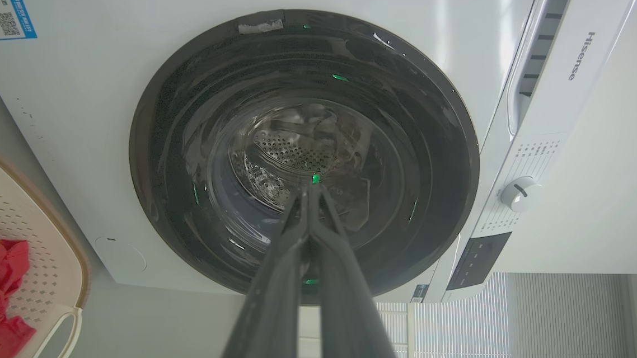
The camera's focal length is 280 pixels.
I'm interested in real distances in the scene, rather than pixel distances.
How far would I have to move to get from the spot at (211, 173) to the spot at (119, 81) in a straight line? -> About 173 mm apart.
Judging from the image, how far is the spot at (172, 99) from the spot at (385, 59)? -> Looks like 258 mm.
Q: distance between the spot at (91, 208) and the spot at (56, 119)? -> About 174 mm.
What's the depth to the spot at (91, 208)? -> The camera is 492 mm from the spot at (91, 208).
